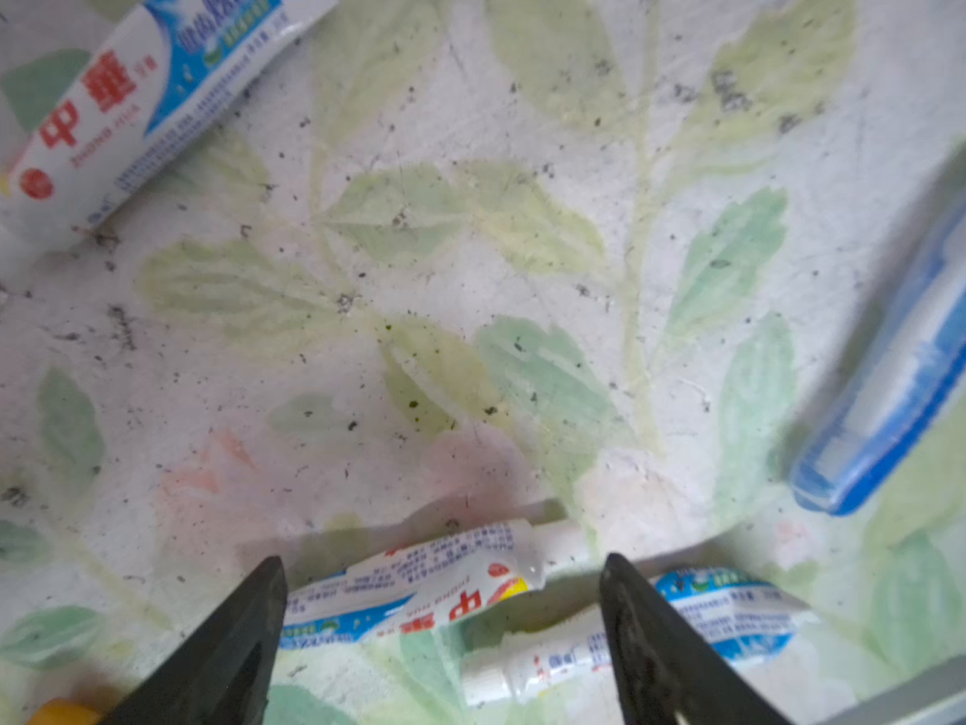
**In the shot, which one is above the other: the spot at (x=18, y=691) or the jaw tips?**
The jaw tips.

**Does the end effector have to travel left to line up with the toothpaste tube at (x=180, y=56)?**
yes

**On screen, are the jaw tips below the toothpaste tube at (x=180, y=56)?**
Yes.

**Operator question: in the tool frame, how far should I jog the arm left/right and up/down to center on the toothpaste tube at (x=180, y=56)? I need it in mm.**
Left: 62 millimetres; up: 103 millimetres.

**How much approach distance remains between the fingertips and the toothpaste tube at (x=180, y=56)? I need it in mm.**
Roughly 51 millimetres.

